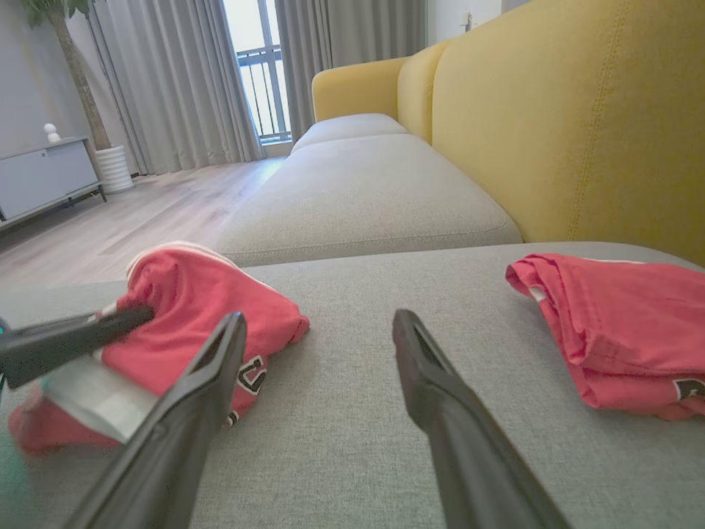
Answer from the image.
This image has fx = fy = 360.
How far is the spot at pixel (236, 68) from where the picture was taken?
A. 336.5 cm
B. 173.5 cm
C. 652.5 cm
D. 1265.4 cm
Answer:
A
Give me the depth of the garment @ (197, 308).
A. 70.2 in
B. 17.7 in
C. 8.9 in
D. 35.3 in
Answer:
C
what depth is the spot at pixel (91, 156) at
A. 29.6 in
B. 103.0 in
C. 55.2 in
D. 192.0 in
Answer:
B
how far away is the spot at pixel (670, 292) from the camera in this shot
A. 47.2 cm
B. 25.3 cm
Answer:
B
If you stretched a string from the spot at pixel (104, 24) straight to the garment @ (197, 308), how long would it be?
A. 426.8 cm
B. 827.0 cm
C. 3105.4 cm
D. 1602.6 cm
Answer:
A
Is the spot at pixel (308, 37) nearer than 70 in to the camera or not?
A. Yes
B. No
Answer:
B
